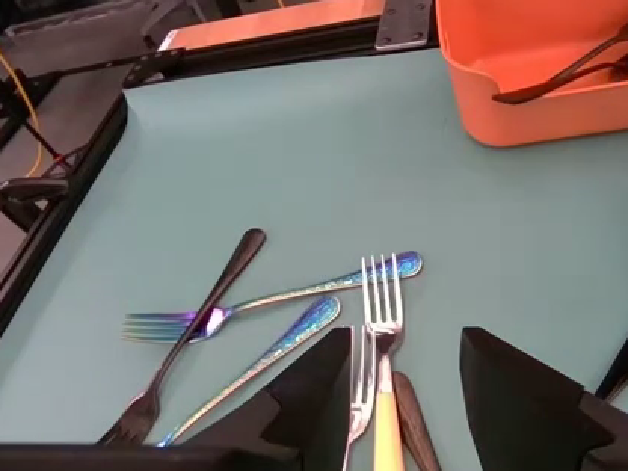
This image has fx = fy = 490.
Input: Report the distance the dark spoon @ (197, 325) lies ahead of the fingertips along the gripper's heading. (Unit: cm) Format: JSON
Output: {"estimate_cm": 20.3}
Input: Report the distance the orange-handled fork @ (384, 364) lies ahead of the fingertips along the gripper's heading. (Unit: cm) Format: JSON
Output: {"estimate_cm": 15.3}
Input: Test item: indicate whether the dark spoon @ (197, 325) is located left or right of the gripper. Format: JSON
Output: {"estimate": "left"}
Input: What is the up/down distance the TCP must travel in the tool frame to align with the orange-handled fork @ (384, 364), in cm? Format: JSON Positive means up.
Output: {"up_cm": -9.9}
